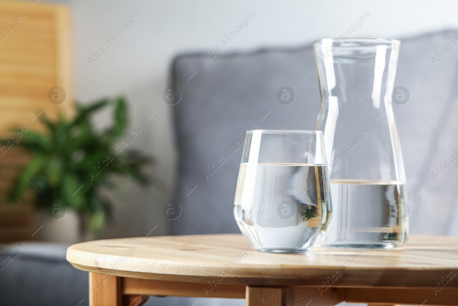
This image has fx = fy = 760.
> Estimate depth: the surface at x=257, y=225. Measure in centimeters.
66.8
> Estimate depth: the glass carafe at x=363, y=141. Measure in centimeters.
73.3
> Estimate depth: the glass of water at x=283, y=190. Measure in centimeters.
65.7
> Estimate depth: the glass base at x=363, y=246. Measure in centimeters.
72.1
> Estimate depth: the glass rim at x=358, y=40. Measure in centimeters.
74.4
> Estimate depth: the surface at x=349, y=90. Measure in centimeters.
74.5
